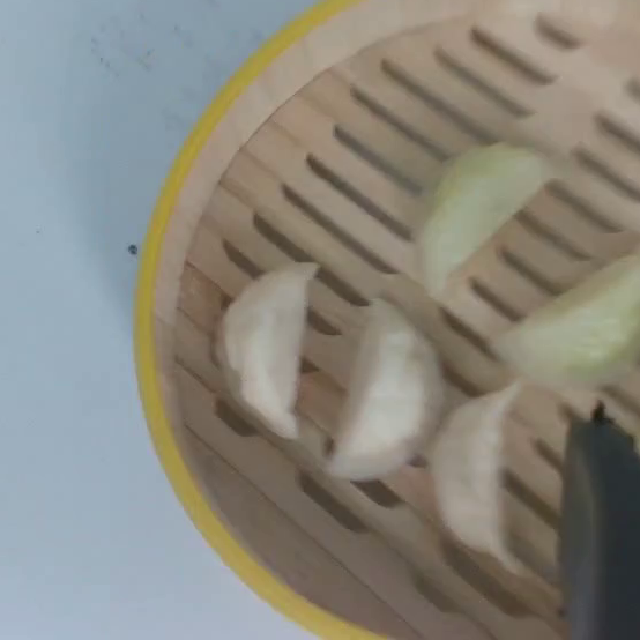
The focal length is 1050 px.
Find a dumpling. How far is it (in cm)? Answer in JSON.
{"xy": [396, 387], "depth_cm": 32.0}
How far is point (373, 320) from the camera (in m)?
0.337
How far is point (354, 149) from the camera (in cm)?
35.2
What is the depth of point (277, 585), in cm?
30.0
